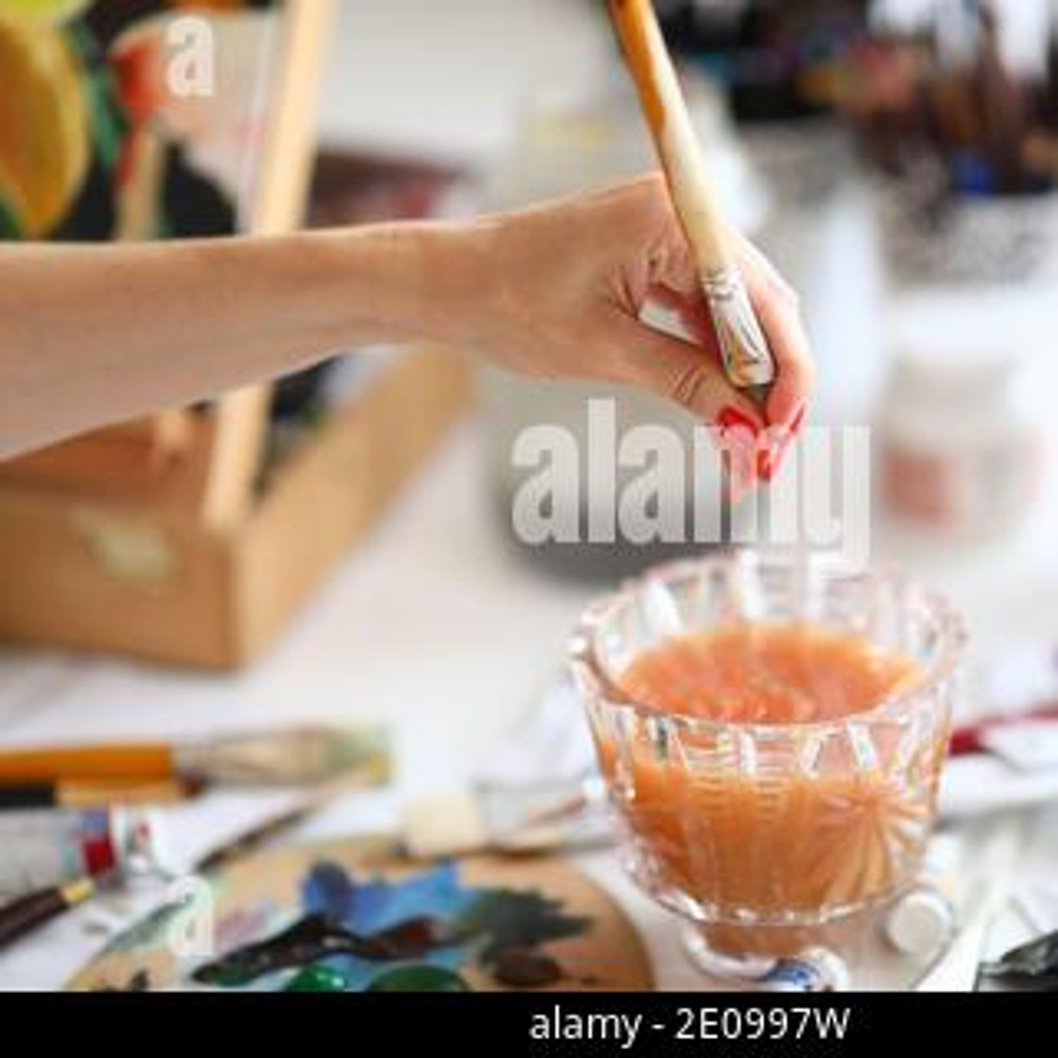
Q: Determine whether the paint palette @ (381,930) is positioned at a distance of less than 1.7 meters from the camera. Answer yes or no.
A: yes
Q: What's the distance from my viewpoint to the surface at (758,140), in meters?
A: The surface at (758,140) sits about 1.035 meters away.
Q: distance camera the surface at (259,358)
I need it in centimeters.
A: It's roughly 73.9 centimeters from the lens.
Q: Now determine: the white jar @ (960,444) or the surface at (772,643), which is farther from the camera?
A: The white jar @ (960,444) is the more distant one.
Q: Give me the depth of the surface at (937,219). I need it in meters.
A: 1.050 meters.
